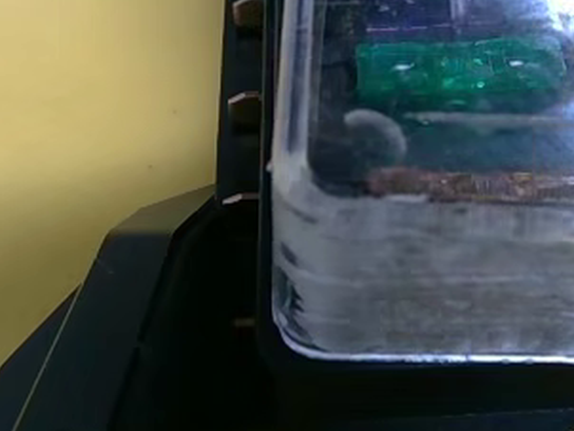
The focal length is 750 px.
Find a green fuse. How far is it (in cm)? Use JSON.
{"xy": [508, 73], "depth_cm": 6.1}
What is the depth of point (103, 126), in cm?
11.8
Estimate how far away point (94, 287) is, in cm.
6.7
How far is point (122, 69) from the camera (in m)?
0.125
